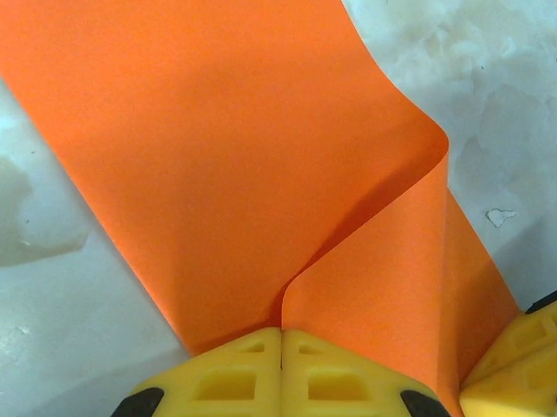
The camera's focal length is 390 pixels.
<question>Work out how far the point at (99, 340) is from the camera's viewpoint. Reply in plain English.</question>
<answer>Approximately 0.081 metres.</answer>
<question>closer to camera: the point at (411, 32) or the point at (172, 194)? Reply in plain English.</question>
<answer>the point at (172, 194)</answer>
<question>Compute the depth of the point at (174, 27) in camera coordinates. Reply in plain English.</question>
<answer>Around 0.097 metres.</answer>
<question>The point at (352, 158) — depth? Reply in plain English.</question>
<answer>I'd estimate 0.114 metres.</answer>
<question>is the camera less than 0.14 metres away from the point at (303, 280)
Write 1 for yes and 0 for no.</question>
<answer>1</answer>
